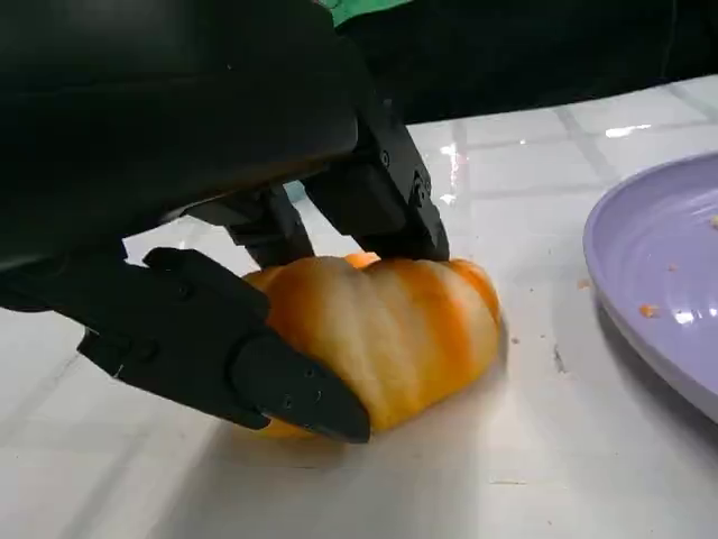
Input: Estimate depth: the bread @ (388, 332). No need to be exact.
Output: 13 cm
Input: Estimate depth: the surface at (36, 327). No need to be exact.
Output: 24 cm
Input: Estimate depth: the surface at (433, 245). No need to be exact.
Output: 14 cm
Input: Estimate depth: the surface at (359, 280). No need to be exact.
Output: 13 cm
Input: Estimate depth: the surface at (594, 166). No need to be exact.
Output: 28 cm
